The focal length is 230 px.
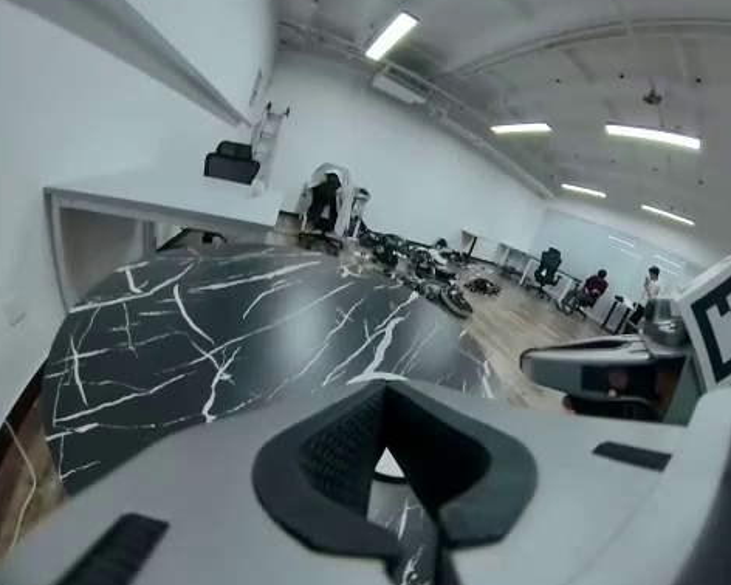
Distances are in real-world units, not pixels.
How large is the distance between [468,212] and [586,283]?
10.649ft

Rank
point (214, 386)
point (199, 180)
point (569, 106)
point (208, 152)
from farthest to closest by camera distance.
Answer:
1. point (569, 106)
2. point (208, 152)
3. point (199, 180)
4. point (214, 386)

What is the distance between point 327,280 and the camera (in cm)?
60.9

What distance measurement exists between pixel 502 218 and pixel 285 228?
5.607 m

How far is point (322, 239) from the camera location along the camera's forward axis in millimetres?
3290

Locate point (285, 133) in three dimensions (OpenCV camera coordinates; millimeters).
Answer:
(-1467, -2779, 3496)

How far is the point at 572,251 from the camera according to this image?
4632 mm

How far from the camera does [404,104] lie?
374.1 centimetres

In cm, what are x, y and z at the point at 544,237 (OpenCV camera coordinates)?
(492.9, -143.1, 526.7)

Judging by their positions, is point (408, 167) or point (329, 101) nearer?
point (329, 101)

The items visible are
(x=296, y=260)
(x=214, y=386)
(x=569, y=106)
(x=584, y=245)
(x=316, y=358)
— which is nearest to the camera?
(x=214, y=386)

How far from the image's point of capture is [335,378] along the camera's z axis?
330mm

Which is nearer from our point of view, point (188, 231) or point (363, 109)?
point (188, 231)

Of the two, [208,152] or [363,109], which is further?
[363,109]

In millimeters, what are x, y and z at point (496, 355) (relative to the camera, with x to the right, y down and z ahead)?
(1170, 591, 1910)

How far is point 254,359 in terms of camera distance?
312mm

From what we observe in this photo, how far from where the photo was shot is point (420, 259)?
138.73 inches

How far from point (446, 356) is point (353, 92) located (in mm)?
4868

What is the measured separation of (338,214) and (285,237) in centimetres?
93.3

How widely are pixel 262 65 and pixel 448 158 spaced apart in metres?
4.052

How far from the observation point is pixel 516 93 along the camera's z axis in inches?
111.04

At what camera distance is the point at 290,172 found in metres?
3.842

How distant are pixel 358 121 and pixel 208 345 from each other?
474.4cm
